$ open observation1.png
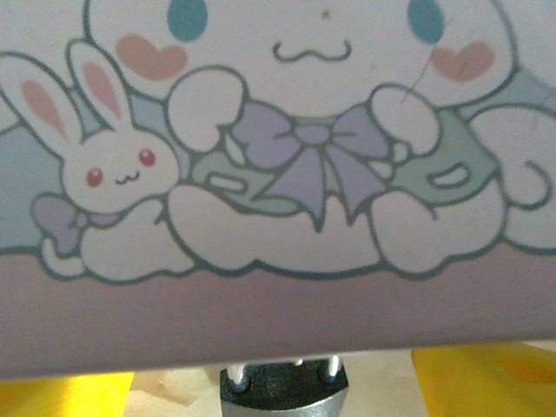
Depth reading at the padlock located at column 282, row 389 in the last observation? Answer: 10.4 centimetres
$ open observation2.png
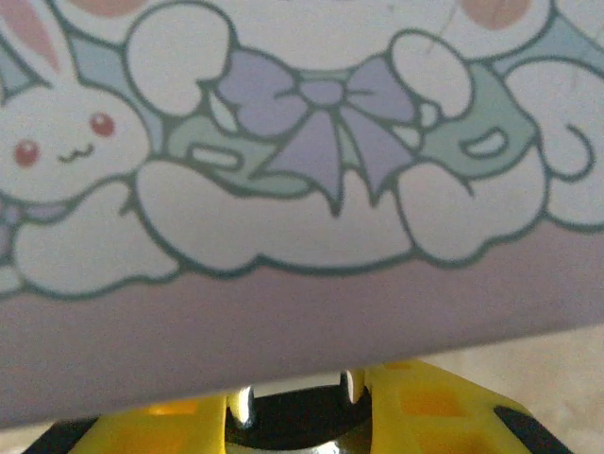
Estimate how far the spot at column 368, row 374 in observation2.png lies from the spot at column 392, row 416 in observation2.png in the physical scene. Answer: 1.3 centimetres
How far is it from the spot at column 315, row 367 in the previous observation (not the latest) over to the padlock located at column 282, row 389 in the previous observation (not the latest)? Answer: 1.2 centimetres
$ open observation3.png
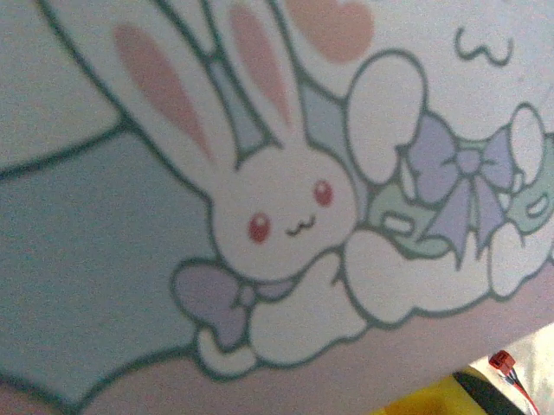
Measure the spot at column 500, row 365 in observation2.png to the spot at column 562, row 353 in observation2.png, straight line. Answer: 2.4 centimetres
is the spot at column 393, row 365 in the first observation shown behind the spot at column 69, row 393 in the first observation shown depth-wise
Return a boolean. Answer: True
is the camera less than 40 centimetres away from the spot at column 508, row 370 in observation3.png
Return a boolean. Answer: True
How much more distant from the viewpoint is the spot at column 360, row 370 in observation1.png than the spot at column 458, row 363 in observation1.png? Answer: 3.8 centimetres
